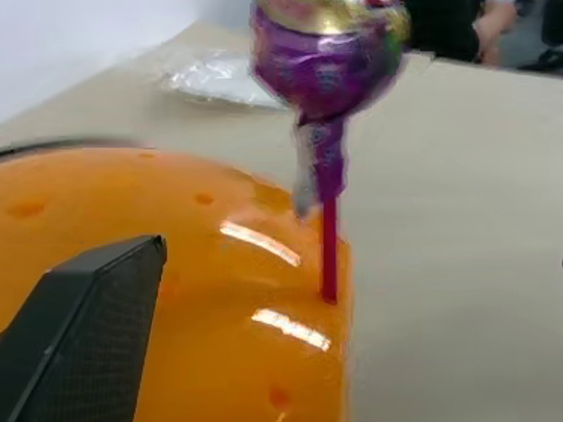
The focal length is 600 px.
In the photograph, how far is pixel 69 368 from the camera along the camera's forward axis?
0.221 ft

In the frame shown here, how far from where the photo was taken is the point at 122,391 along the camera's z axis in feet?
0.268

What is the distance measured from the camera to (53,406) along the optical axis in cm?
6.4

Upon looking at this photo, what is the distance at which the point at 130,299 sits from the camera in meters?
0.087

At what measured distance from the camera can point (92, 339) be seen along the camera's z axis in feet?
0.239
